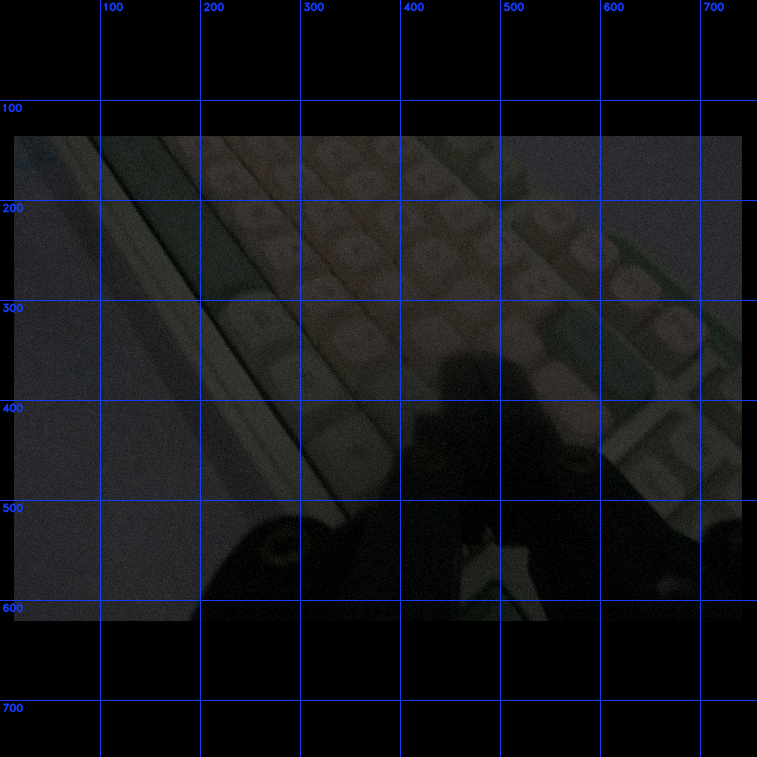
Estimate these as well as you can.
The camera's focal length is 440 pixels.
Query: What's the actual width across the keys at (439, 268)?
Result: About 1.7 cm across.
